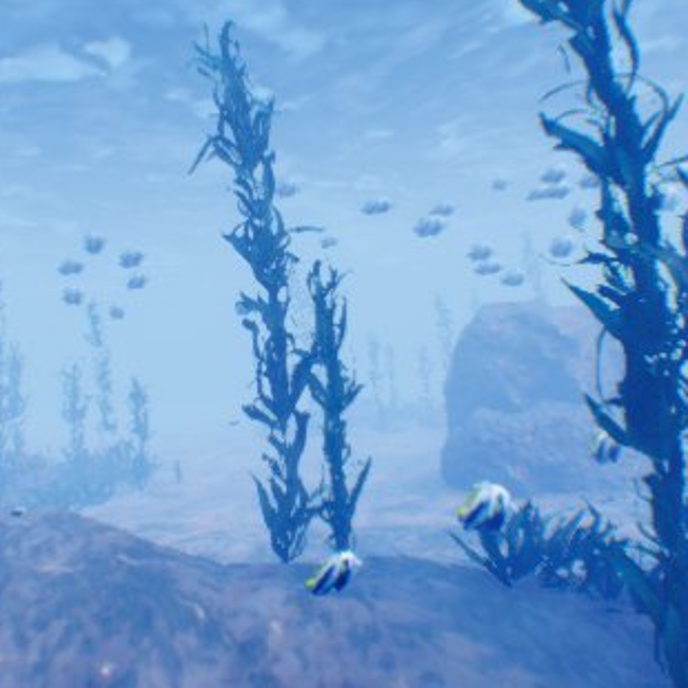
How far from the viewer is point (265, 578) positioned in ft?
24.7

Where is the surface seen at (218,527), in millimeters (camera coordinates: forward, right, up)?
(14222, -2575, -3578)

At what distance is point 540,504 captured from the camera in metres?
15.1

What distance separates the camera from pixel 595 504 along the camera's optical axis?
15322 millimetres

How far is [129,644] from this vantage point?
6.17m

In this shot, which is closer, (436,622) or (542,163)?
(436,622)

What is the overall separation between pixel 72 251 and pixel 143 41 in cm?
3616

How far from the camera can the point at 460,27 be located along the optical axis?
2076cm

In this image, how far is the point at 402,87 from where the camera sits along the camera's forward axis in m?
25.1

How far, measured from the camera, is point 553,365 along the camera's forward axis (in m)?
20.1

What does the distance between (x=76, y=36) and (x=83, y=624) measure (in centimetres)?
1690

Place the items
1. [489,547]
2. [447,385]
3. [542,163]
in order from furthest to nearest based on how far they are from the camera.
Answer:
[542,163] → [447,385] → [489,547]

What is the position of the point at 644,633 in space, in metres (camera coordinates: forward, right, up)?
(7.25, 2.70, -2.63)

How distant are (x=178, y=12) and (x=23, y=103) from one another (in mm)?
7998

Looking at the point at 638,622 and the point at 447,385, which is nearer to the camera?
the point at 638,622

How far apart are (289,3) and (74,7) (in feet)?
18.2

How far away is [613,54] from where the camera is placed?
24.4 meters

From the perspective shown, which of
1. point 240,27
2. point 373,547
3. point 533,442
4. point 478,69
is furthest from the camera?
point 478,69

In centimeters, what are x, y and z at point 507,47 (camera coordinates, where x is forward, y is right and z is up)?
(2268, 503, 947)

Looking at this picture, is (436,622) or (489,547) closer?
(436,622)

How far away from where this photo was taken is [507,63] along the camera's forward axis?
24.0 metres

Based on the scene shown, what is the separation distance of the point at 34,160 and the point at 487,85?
18647 mm

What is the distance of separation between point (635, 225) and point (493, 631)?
12.6 ft
